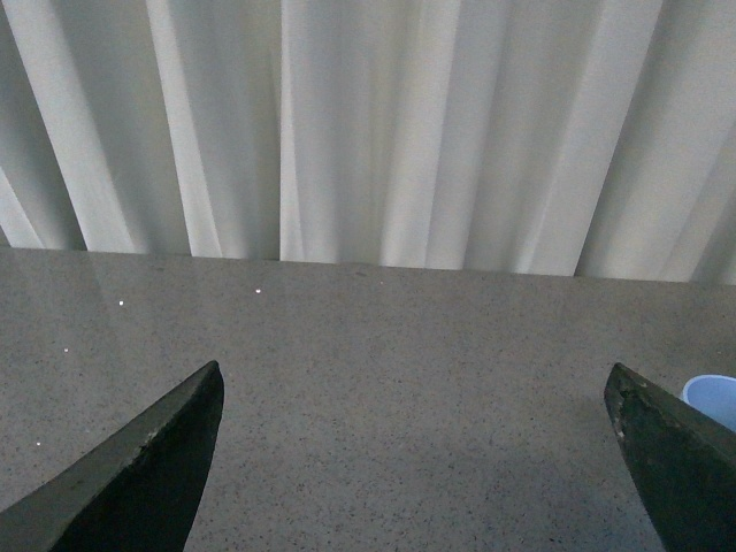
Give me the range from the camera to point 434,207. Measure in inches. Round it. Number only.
25
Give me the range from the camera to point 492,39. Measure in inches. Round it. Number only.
20
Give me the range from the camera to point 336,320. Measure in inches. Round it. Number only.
23
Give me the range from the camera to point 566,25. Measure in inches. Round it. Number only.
20
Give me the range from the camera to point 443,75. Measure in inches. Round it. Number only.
21
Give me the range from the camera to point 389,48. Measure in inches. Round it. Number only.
21
